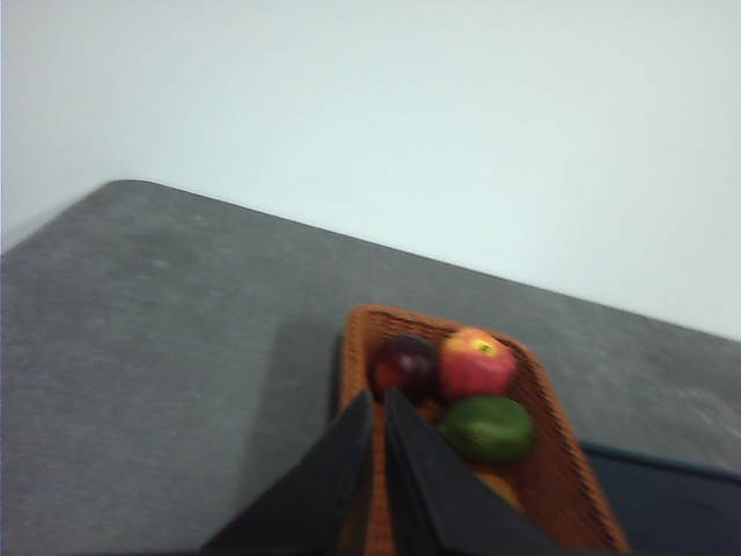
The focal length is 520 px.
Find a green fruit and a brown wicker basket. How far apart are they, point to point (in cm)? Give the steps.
Green fruit: at (488, 429), depth ~ 41.9 cm
Brown wicker basket: at (554, 483), depth ~ 40.8 cm
Offset in the image plane ~ 6.2 cm
Depth offset = 41.9 - 40.8 = 1.1 cm
Straight-line distance = sqrt(offset in the image plane**2 + depth offset**2) = sqrt(6.2**2 + 1.1**2) = 6.3 cm
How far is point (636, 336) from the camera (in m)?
0.802
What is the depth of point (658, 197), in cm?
79.1
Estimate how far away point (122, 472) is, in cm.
35.3
